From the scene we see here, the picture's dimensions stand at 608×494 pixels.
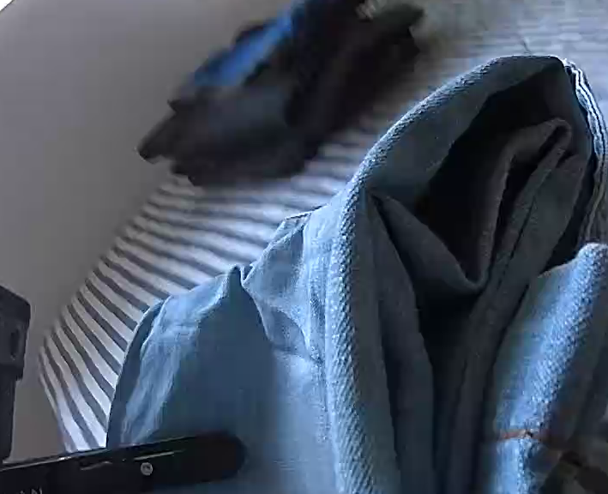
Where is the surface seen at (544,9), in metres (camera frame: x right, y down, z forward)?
(0.253, -0.287, 0.524)

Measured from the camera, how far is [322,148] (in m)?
0.534

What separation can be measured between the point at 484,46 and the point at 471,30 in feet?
0.236

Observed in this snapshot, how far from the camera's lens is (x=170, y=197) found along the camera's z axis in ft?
2.480

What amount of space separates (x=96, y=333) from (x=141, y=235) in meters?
0.167

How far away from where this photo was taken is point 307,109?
51.1cm

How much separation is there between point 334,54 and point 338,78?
0.035 metres

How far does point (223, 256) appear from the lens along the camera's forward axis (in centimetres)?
50.7

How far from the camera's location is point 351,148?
502 millimetres

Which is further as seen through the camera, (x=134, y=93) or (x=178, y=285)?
(x=134, y=93)

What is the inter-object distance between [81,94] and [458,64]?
541 mm

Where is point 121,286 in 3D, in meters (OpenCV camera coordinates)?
(-0.233, 0.040, 0.645)

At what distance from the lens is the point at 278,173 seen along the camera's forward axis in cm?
55.0

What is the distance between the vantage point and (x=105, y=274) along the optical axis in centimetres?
72.0

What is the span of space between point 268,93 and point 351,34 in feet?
0.382

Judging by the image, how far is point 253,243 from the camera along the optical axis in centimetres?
48.3

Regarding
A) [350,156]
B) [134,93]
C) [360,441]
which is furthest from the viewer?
[134,93]

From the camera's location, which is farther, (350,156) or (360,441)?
(350,156)

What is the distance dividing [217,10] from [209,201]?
369 millimetres

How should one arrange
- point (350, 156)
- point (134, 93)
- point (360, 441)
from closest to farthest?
point (360, 441), point (350, 156), point (134, 93)

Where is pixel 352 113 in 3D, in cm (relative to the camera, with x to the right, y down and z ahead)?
(4.4, -13.7, 53.4)

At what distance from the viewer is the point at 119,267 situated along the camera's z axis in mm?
697
